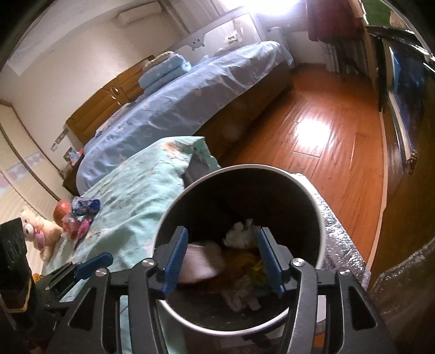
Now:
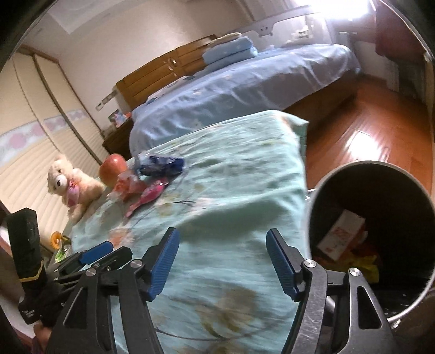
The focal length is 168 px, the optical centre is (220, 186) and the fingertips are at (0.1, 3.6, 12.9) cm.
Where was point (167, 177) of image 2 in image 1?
[90, 216]
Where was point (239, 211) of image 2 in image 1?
[113, 236]
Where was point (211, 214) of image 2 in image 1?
[101, 240]
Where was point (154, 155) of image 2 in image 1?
[82, 199]
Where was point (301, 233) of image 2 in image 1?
[142, 248]
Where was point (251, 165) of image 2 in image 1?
[129, 199]
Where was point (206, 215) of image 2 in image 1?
[99, 242]
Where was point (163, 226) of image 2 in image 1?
[87, 253]
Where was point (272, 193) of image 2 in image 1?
[127, 221]
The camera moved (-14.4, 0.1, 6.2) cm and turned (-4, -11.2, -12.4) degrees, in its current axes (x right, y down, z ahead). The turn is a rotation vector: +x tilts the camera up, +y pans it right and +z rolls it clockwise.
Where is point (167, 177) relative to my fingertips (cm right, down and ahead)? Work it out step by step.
Same point in image 1: (90, 216)
Lens distortion: too large to triangulate
Depth by eye ≈ 29.6 cm
Right of the camera ≈ -9.7 cm
Down from the camera ≈ -1.7 cm
From the fingertips = (right, down, depth) − fingertips = (-9.7, -1.7, 29.6) − (0.1, 3.6, 12.9) = (-9.8, -5.3, 16.7) cm
Between the fingers? no
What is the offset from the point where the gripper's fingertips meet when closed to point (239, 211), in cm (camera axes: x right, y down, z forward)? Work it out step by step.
Same point in image 1: (113, 236)
Lens distortion: too large to triangulate
Depth by eye ≈ 17.1 cm
Right of the camera = (x − centre x) × depth ÷ focal length = (239 − 220) × 17.1 ÷ 168 = 1.9 cm
Down from the camera = (y − centre y) × depth ÷ focal length = (211 − 186) × 17.1 ÷ 168 = 2.5 cm
From the fingertips = (right, down, depth) − fingertips = (1.9, 2.5, 17.1) − (0.1, 3.6, 12.9) = (1.8, -1.1, 4.2) cm
Between the fingers? no
